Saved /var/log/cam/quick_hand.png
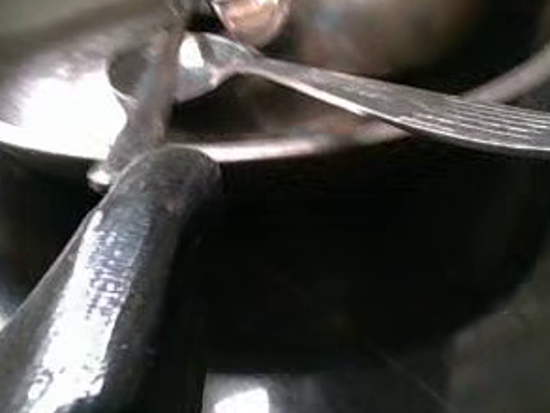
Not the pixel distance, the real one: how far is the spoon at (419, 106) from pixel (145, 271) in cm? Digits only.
6.7
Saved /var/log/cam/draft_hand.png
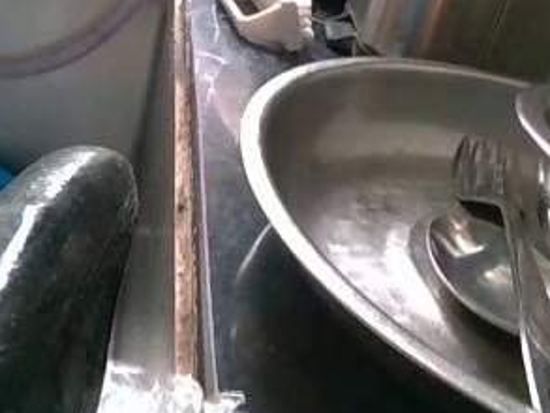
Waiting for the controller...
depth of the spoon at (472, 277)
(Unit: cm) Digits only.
19.6
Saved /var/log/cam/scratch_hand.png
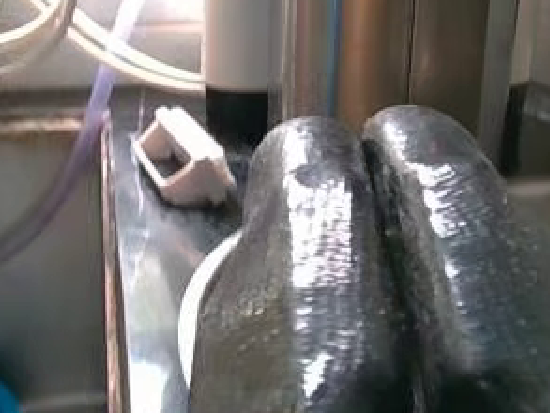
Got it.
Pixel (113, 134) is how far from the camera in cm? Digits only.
43.0
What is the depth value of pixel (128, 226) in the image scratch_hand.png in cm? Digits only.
31.8
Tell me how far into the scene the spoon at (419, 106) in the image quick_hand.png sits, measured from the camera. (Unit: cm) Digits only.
11.9
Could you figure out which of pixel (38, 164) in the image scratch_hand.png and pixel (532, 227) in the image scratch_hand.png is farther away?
pixel (38, 164) in the image scratch_hand.png
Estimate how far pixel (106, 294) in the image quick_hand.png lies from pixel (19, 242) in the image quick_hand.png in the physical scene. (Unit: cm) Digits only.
11.0
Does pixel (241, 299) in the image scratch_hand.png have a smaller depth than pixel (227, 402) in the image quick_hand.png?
yes
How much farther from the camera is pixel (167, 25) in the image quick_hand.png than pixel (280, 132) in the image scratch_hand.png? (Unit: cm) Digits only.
15.9
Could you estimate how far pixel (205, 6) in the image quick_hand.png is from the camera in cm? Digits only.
22.1
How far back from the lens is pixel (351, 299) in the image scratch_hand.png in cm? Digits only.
6.2
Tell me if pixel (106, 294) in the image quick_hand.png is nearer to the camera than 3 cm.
no
